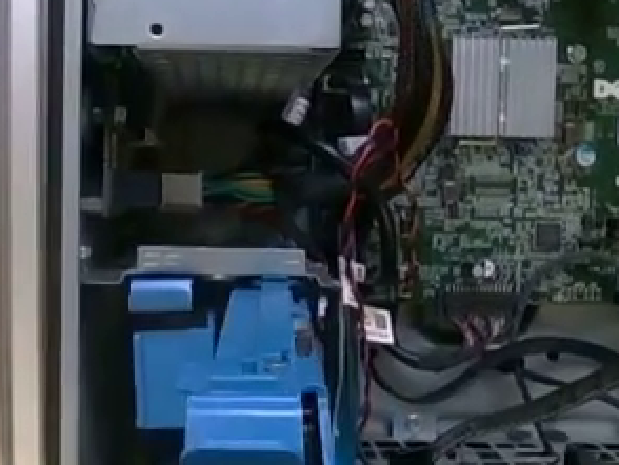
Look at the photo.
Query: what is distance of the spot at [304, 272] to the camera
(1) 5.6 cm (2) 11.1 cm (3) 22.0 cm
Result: 3
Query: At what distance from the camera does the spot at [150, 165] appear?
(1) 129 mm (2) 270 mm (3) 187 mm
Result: 2
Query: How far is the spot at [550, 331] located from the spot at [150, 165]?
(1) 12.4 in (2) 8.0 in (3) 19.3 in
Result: 2
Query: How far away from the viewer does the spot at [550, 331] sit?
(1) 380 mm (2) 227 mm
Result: 1
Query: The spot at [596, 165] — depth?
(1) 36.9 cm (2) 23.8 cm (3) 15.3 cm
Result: 1
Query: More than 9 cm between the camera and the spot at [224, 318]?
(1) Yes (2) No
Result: 1
